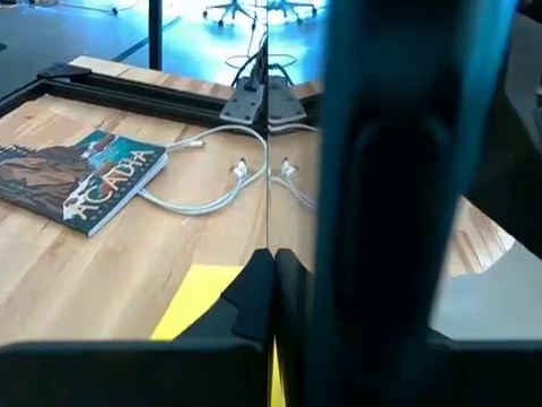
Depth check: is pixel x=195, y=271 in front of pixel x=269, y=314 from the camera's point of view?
No
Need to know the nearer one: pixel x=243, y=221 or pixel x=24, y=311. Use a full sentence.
Of pixel x=243, y=221 and pixel x=24, y=311, the one in front from the camera's view is pixel x=24, y=311.
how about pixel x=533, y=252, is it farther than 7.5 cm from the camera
Yes
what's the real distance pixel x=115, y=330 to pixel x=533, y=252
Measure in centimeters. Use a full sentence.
The real-world distance between pixel x=115, y=330 and pixel x=533, y=252 is approximately 27.3 cm.
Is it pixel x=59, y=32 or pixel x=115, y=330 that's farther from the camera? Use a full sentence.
Measured from the camera, the farther of pixel x=59, y=32 and pixel x=115, y=330 is pixel x=59, y=32.
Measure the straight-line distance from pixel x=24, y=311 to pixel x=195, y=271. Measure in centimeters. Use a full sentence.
The real-world distance between pixel x=24, y=311 and pixel x=195, y=271 is approximately 13.7 cm.
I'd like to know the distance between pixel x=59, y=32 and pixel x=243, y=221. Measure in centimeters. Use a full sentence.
Going straight from pixel x=59, y=32 to pixel x=243, y=221 covers 366.4 cm.
